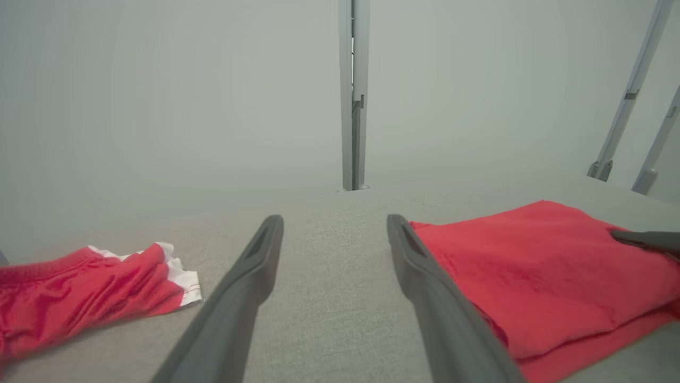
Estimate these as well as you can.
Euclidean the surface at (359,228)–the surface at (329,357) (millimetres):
176
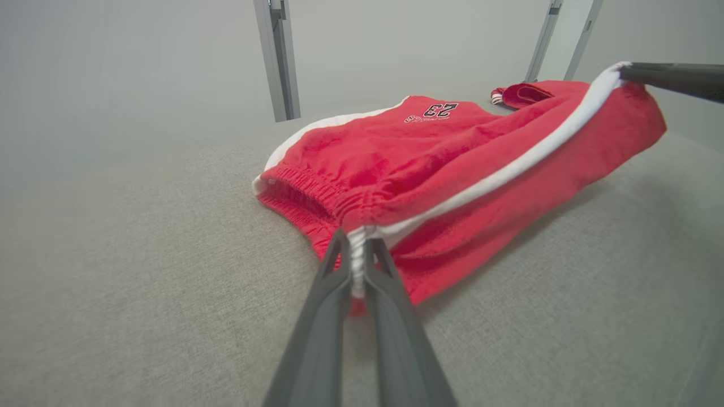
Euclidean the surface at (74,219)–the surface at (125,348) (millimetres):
153
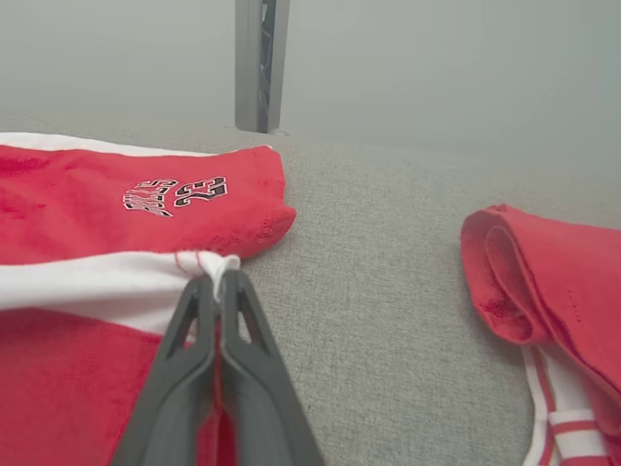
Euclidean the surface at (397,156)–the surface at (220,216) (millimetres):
208
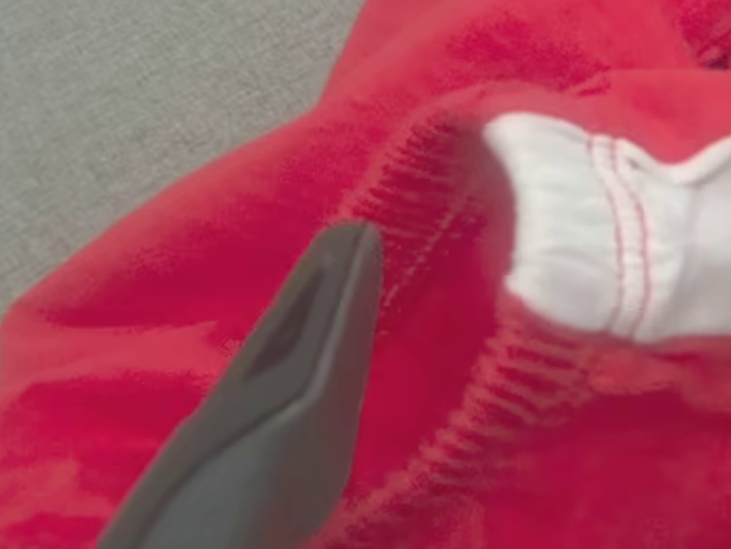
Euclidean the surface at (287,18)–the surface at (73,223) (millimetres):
68
